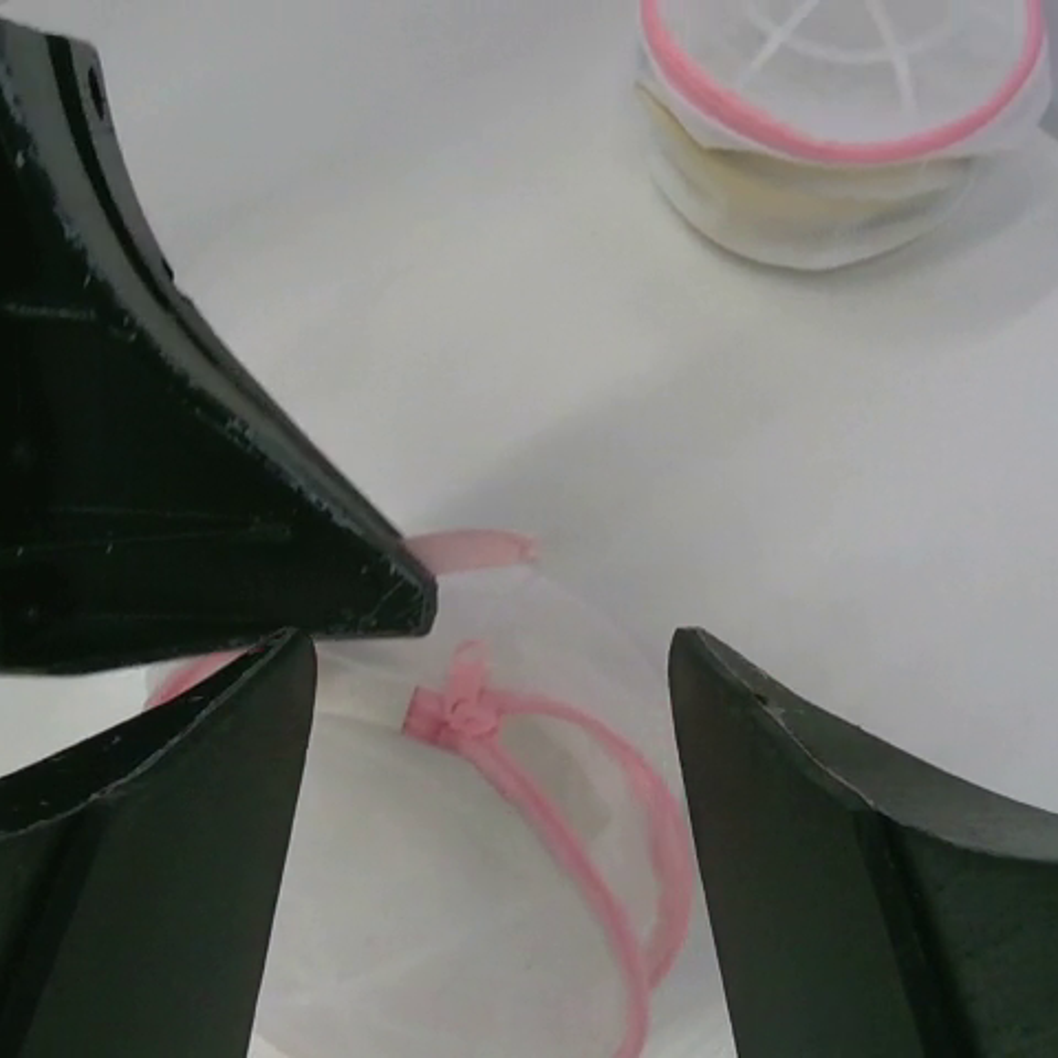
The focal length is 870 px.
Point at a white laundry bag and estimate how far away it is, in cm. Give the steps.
Location: (823, 131)
Edges: (651, 135), (1026, 135)
Size in the image = 1026 − 651 = 375 px
Real size ≈ 14.8 cm
Depth = focal length × real size ÷ size in the image = 870 × 14.8 ÷ 375 = 34.3 cm
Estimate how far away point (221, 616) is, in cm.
16.3
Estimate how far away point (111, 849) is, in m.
0.07
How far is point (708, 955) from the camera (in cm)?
31.0
